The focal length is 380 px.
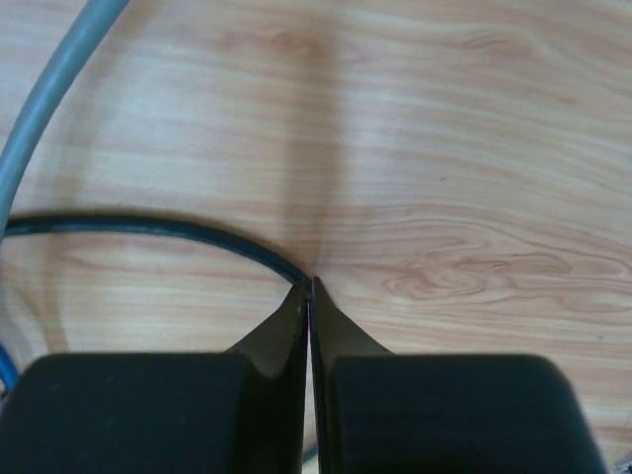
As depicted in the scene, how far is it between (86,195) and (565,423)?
141mm

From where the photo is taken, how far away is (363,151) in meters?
0.13

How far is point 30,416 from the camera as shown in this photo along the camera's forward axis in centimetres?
3.1

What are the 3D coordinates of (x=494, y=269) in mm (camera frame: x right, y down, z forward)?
(77, 14, 161)

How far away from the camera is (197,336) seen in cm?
17.0

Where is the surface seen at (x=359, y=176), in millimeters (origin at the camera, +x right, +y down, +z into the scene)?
(17, -20, 133)

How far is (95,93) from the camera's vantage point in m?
0.11

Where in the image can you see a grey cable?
(49,99)

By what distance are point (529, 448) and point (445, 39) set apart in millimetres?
112

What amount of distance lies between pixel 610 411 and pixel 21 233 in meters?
0.32

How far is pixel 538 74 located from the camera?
4.66 inches

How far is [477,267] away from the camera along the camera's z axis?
0.16 meters

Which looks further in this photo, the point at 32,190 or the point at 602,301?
the point at 602,301

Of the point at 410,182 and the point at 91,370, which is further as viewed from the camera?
the point at 410,182

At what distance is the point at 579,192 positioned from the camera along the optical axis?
143mm

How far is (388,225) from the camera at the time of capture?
0.14m

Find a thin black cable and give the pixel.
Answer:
(148, 228)

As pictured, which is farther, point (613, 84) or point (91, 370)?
point (613, 84)
